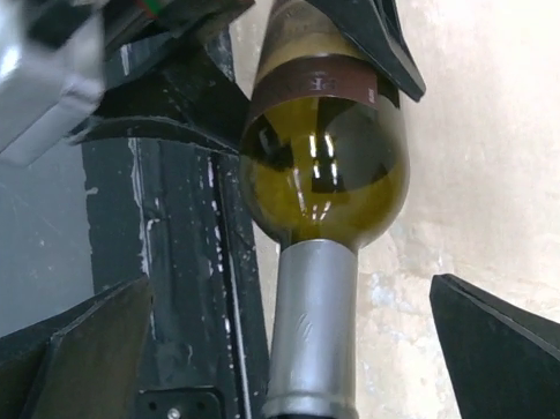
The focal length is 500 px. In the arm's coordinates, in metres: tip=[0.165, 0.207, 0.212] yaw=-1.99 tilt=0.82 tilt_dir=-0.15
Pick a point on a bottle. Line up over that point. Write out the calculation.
Bottle: at (325, 156)
Where the gripper would land: (307, 274)
Error right in the picture ≈ 0.002 m
Error up in the picture ≈ 0.040 m
Picture right, in the arm's axes = (cos(yaw), sin(yaw)) = (cos(-1.99), sin(-1.99)) = (-0.407, -0.913)
Picture up, in the arm's axes = (-sin(yaw), cos(yaw)) = (0.913, -0.407)
Move = error right · picture right + error up · picture up = 0.002 · (-0.407, -0.913) + 0.040 · (0.913, -0.407) = (0.036, -0.018) m
Target = tip + move = (0.165, 0.207) + (0.036, -0.018) = (0.201, 0.189) m
Distance to move = √(0.036² + (-0.018)²) = 0.040 m
Lined up before moving (within 0.02 m)? 0.040 ≥ 0.02, so no
